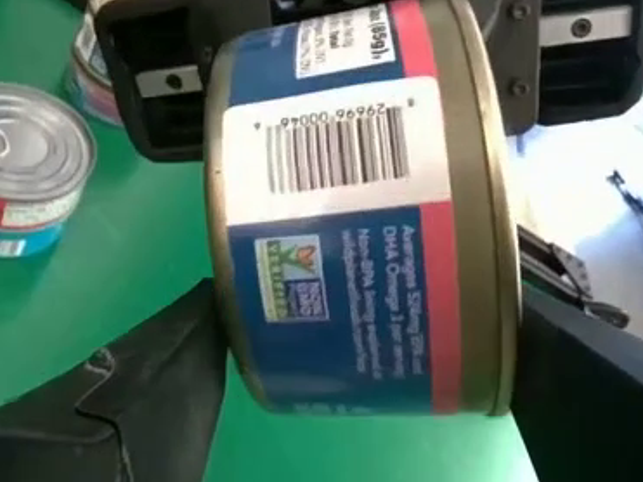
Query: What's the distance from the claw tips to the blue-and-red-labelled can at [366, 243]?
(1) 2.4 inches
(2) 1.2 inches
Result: 2
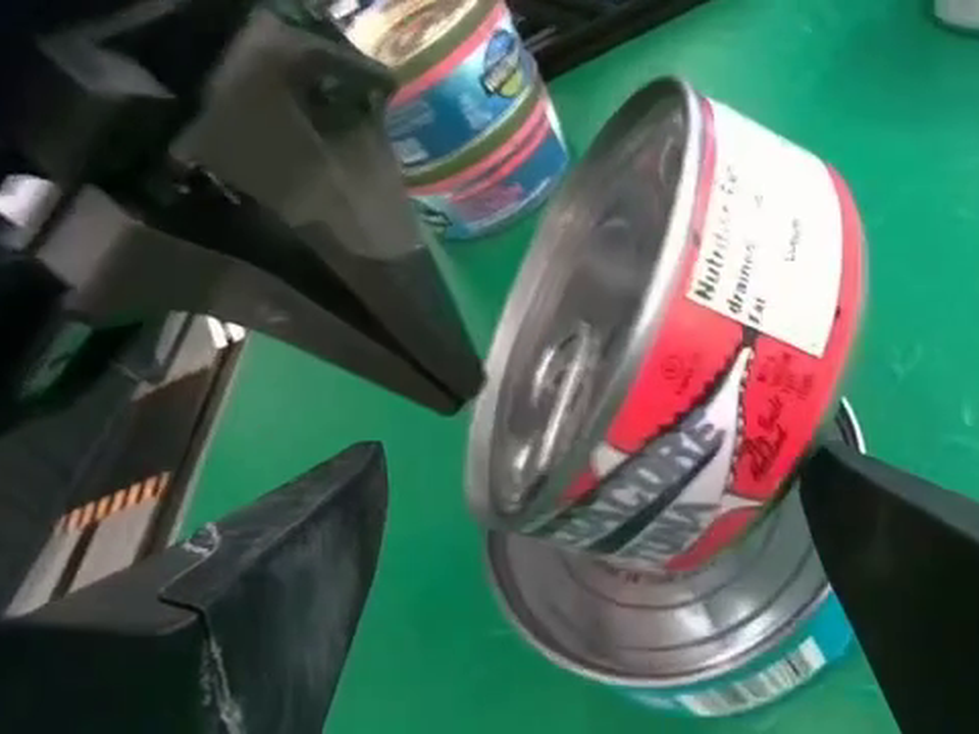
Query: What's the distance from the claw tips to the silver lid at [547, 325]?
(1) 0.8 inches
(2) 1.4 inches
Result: 2
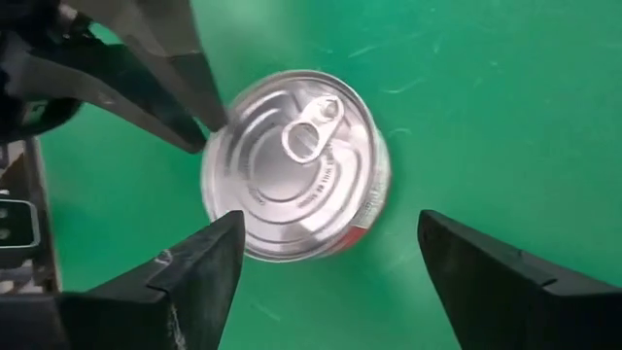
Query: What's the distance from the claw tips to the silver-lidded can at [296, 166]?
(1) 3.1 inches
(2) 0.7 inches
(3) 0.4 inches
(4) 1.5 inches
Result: 4
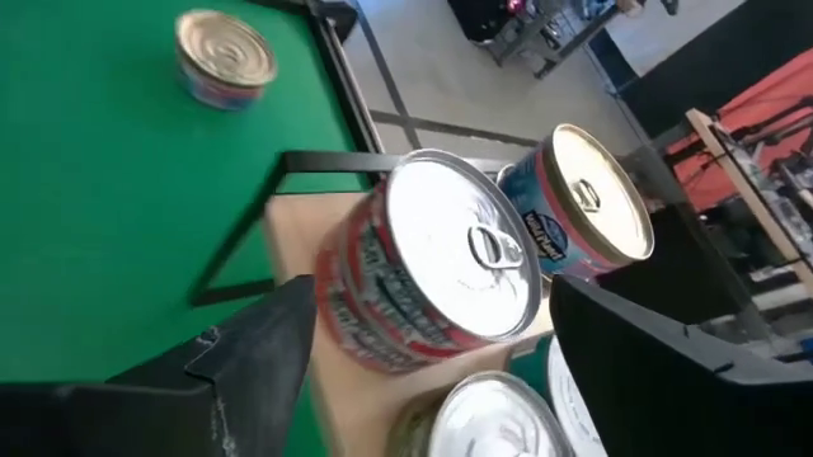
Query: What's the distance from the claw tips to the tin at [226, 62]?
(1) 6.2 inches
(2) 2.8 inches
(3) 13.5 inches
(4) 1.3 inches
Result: 3
